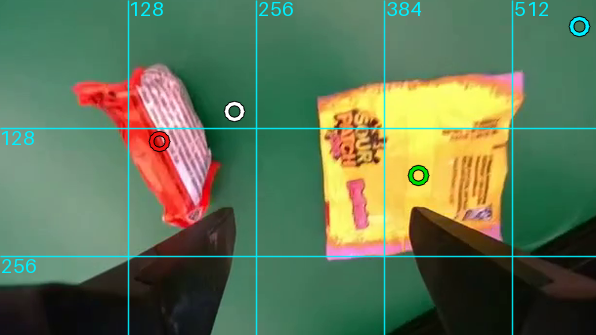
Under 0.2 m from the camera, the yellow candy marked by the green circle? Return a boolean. True
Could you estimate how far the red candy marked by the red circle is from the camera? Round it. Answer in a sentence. From the lens, the red candy marked by the red circle is about 0.12 m away.
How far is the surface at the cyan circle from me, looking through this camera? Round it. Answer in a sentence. The surface at the cyan circle appears at a camera distance of 0.12 m.
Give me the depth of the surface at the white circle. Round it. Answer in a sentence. The surface at the white circle is at a depth of 0.13 m.
